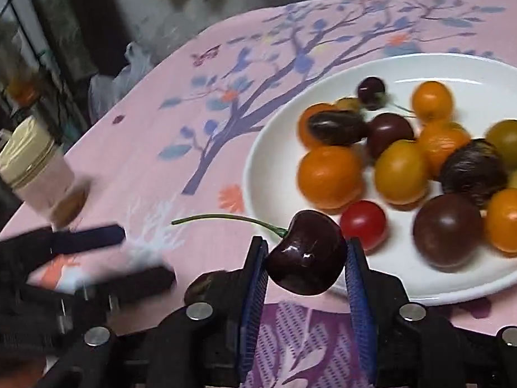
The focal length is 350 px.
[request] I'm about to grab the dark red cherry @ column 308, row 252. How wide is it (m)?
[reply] Approximately 0.025 m.
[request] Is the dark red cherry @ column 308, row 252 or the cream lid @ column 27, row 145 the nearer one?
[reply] Looks like the dark red cherry.
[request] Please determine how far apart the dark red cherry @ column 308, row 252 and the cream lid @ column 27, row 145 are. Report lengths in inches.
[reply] The distance is about 14.1 in.
